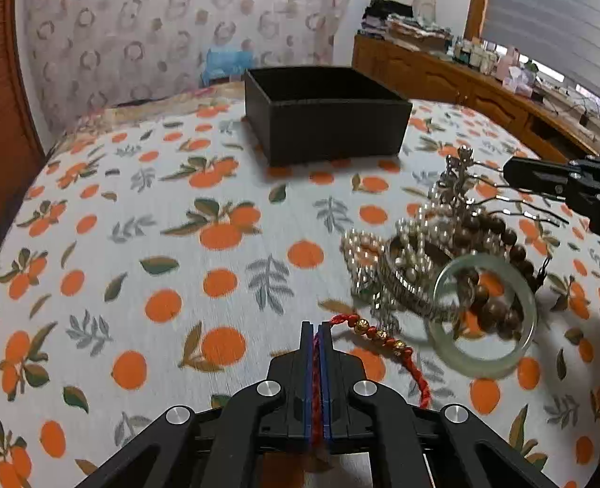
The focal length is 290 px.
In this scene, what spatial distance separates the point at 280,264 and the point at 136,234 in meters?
0.10

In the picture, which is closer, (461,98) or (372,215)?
(372,215)

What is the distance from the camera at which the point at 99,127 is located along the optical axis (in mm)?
946

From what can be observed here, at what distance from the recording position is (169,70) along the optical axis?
1.59m

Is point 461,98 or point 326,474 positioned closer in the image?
point 326,474

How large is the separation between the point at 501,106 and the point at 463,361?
1.44m

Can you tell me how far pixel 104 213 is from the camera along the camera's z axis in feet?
0.63

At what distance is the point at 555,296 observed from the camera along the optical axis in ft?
0.51

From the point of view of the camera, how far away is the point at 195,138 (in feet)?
0.89

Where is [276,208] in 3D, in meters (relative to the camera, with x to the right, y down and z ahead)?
(-0.017, -0.024, 0.200)

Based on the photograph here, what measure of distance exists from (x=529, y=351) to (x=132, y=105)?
1539 mm

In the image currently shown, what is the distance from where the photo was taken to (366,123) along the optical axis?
22.6 centimetres

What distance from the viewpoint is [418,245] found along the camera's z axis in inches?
6.43

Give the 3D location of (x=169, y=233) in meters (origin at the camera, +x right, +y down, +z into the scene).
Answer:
(-0.087, -0.007, 0.180)

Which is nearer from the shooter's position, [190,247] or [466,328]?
[466,328]

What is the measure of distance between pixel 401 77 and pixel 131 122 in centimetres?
158.7

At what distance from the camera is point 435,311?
127 millimetres
